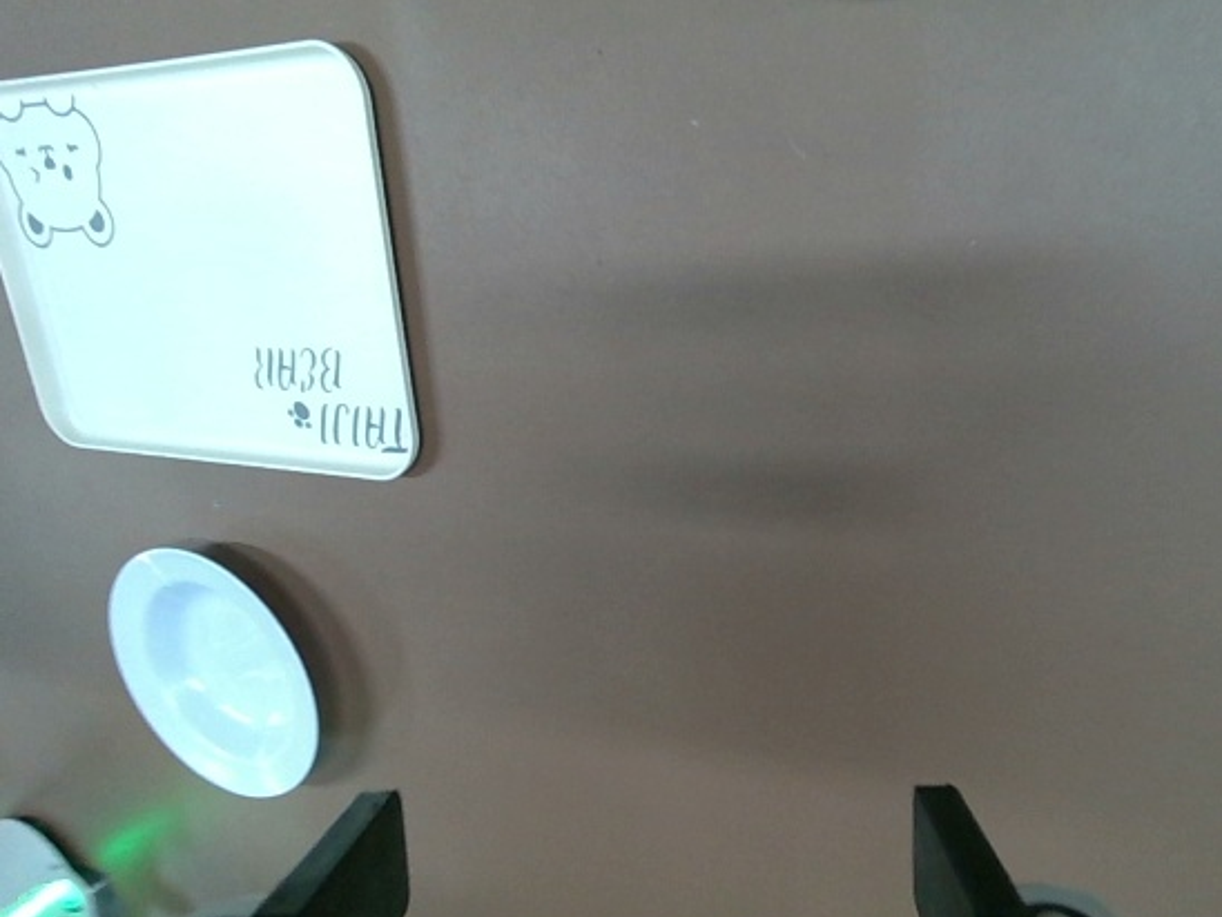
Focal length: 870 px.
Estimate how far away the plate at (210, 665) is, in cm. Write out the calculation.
Real size ≈ 21.9 cm
Opposite edges: (129, 560), (296, 783)
Size in pixels = √((296 − 129)² + (783 − 560)²) = 279 px
Distance = focal length × real size ÷ size in pixels = 870 × 21.9 ÷ 279 = 68.3 cm
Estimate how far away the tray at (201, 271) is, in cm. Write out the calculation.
Real size ≈ 26.9 cm
Opposite edges: (170, 62), (224, 462)
Size in pixels = √((224 − 170)² + (462 − 62)²) = 404 px
Distance = focal length × real size ÷ size in pixels = 870 × 26.9 ÷ 404 = 57.9 cm
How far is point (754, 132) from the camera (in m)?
0.42
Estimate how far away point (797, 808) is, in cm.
53.7
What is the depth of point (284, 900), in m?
0.12
